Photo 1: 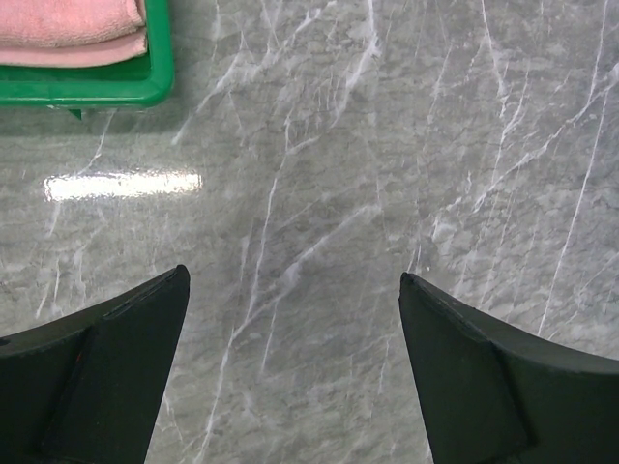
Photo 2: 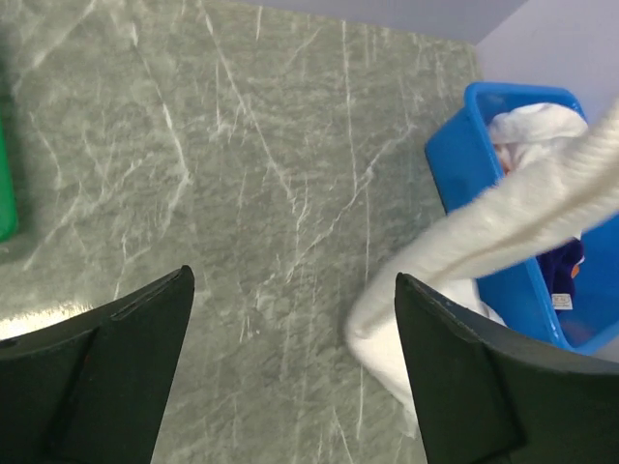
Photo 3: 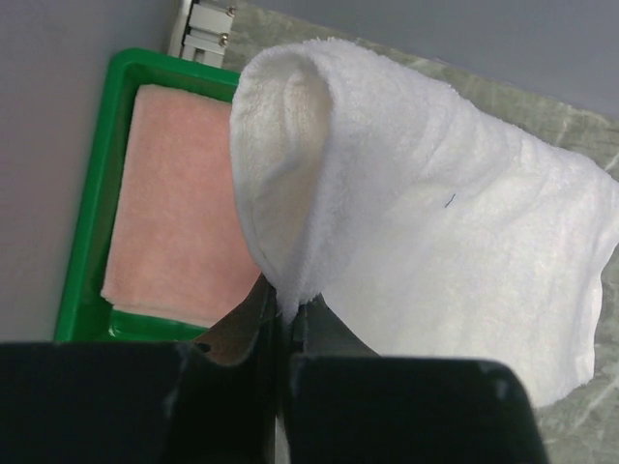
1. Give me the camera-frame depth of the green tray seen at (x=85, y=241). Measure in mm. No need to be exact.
roughly 273 millimetres
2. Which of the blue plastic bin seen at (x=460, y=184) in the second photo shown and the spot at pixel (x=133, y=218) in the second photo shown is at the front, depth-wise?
the spot at pixel (x=133, y=218) in the second photo shown
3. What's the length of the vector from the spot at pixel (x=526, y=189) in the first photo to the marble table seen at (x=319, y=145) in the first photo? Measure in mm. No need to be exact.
roughly 205 millimetres
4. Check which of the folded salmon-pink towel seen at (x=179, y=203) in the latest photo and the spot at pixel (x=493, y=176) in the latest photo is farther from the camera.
the folded salmon-pink towel seen at (x=179, y=203) in the latest photo
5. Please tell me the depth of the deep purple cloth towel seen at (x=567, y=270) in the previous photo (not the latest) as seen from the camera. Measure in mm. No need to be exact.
roughly 563 millimetres
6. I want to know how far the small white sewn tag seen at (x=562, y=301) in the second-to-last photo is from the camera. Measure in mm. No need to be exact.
roughly 545 millimetres
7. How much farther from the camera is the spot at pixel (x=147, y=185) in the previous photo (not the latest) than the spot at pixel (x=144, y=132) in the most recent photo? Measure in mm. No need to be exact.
111 millimetres
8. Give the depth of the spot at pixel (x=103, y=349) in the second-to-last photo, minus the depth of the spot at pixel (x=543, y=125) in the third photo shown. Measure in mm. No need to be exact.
-288 millimetres
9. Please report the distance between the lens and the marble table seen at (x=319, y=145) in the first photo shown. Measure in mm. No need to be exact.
roughly 298 millimetres
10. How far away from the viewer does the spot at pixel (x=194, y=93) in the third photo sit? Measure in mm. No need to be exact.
roughly 302 millimetres
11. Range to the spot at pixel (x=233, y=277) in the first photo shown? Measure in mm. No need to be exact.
roughly 286 millimetres
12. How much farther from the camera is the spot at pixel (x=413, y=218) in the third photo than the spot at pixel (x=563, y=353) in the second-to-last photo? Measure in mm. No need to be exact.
130 millimetres
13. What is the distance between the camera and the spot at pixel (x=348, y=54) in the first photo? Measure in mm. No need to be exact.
roughly 300 millimetres
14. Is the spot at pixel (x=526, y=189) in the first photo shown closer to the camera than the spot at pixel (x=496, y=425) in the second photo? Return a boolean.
false
